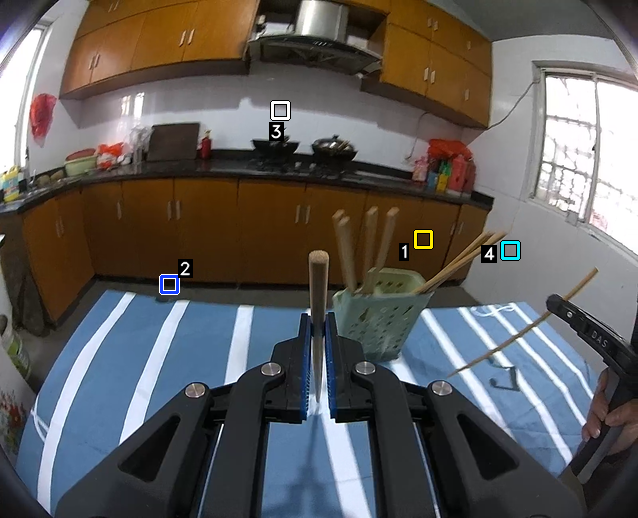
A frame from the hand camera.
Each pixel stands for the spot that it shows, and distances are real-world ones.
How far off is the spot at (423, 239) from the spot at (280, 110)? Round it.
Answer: approx. 1.4 m
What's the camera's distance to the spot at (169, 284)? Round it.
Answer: approx. 1.4 m
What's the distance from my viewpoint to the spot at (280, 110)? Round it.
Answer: approx. 1.6 m
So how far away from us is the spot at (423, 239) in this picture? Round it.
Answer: approx. 1.7 m
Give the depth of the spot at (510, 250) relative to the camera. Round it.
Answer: approx. 1.5 m
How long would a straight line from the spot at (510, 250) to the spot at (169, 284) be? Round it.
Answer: approx. 2.5 m
